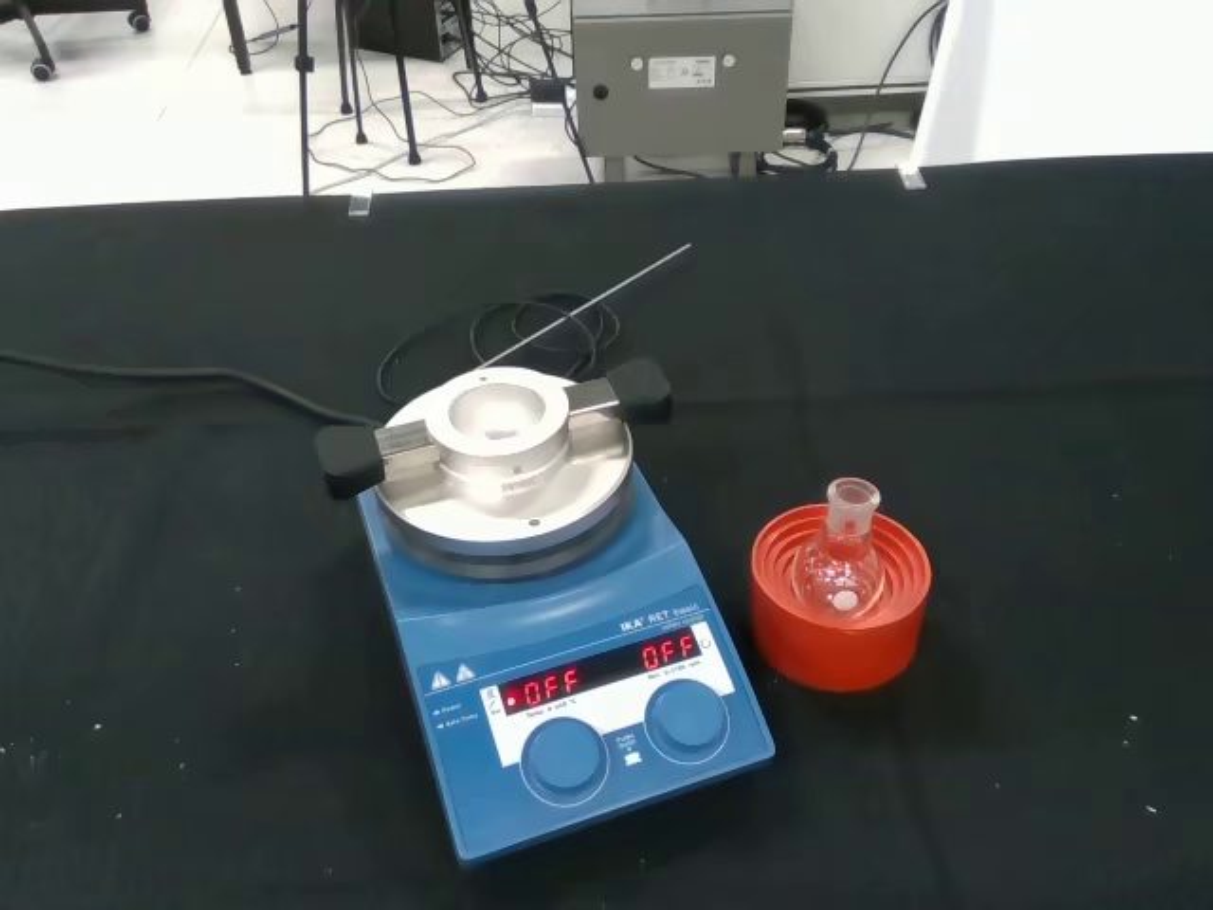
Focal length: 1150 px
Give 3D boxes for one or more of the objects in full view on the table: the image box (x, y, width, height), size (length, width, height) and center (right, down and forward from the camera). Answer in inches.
1. blue hotplate stirrer: [318, 362, 455, 501], [9.0, 7.0, 4.6], [-1.3, 2.8, 23.4] in

